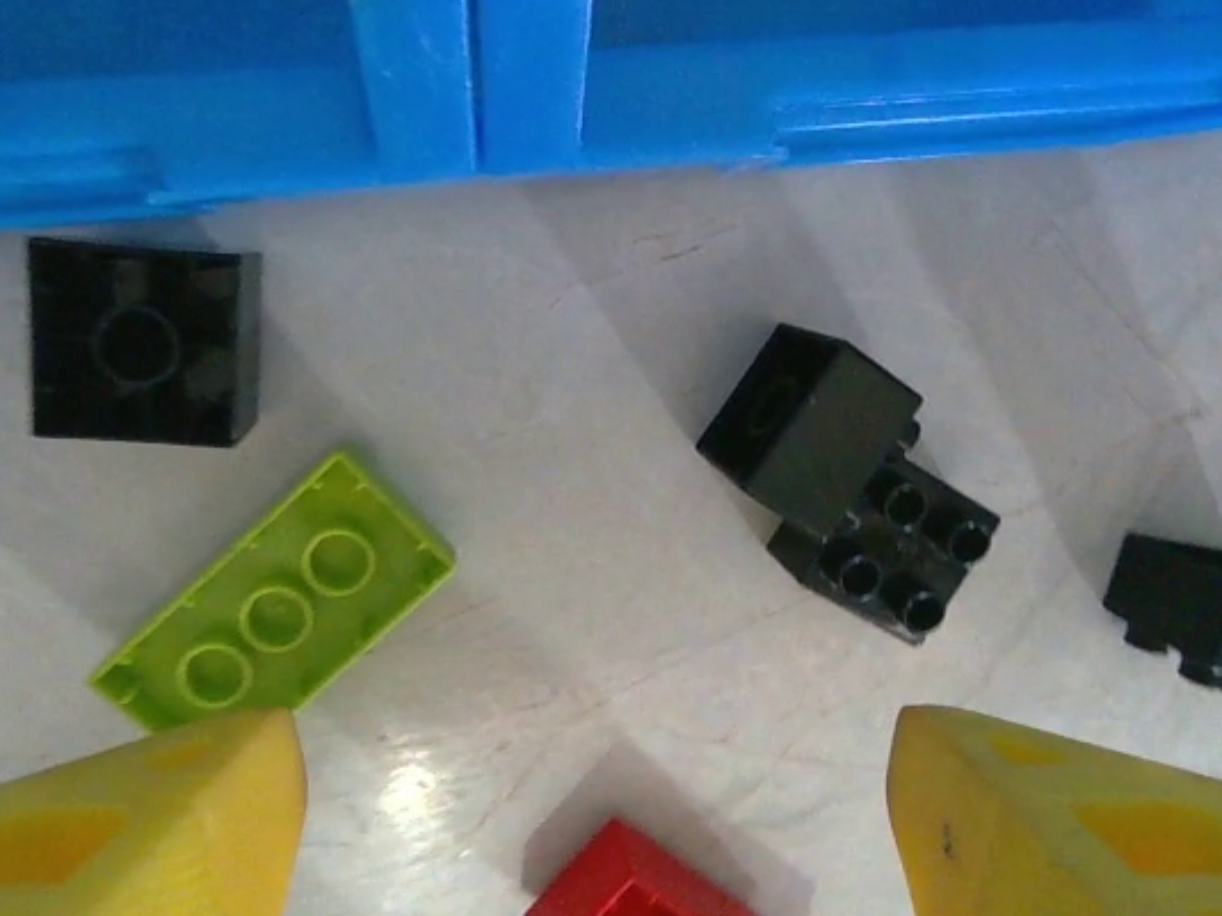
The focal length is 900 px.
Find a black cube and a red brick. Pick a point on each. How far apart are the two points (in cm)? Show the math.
Black cube: at (145, 341), depth: about 14.4 cm
Red brick: at (658, 905), depth: about 18.5 cm
Difference across the image: about 14.3 cm
Depth difference = 18.5 - 14.4 = 4.1 cm
Straight-line distance = sqrt(difference across the image^2 + depth difference^2) = sqrt(14.3^2 + 4.1^2) = 14.9 cm
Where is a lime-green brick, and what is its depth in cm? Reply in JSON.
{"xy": [277, 592], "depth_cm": 16.5}
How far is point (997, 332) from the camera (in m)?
0.19
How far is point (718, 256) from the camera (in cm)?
17.8
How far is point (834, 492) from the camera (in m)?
0.16
